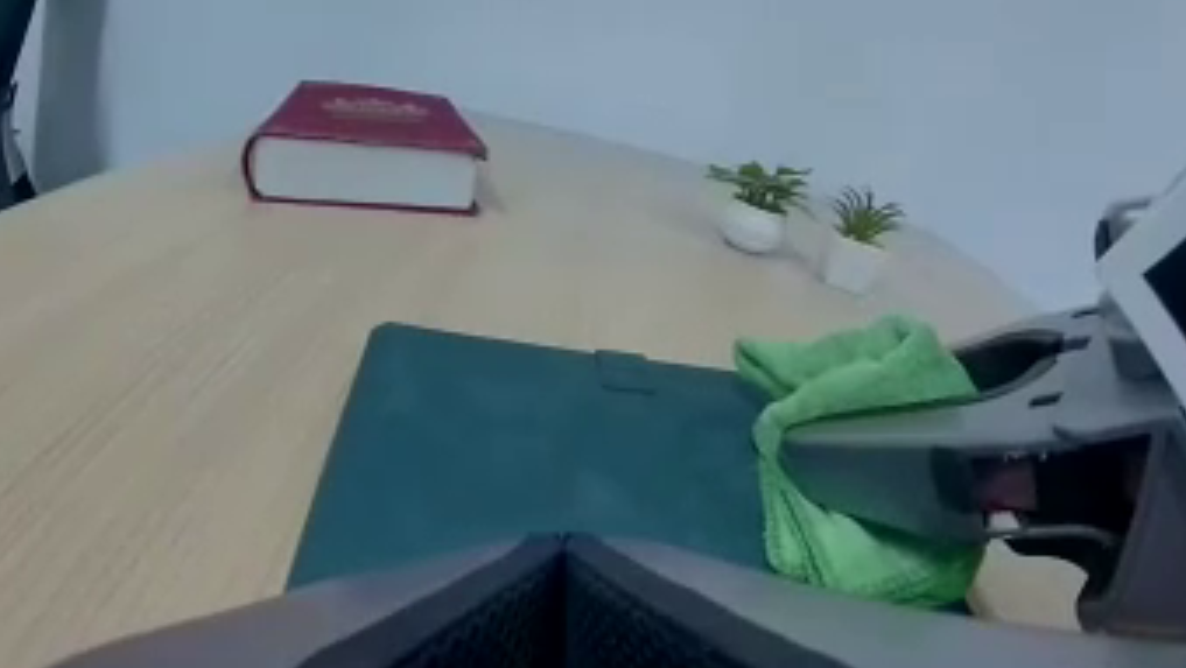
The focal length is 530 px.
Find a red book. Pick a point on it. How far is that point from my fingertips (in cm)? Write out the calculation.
Where the fingertips would meet: pixel (594, 515), depth ≈ 11.0 cm
Red book: pixel (362, 148), depth ≈ 35.6 cm
Forward = object depth - fingertip depth = 35.6 - 11.0 = 24.6 cm
Right of the fingertips ≈ -14.6 cm
Down from the fingertips ≈ -14.1 cm
Straight-line distance = √(forward² + right² + down²) = √(24.6² + (-14.6)² + (-14.1)²) = 31.9 cm
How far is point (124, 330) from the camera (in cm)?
19.7
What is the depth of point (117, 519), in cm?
12.3
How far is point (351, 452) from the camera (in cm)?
15.2
